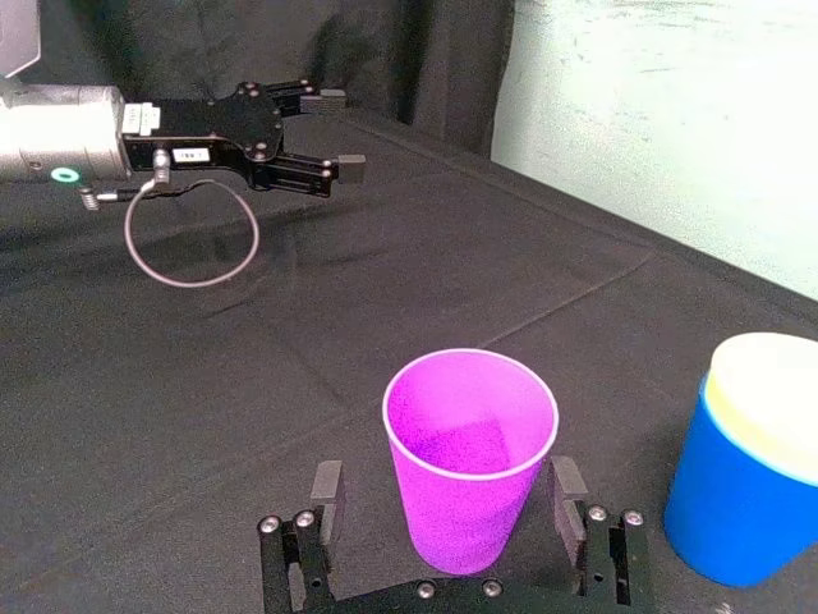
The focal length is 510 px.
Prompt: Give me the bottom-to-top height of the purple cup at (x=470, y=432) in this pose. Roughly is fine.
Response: 8 centimetres

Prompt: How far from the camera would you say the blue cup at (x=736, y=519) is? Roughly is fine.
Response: 18 centimetres

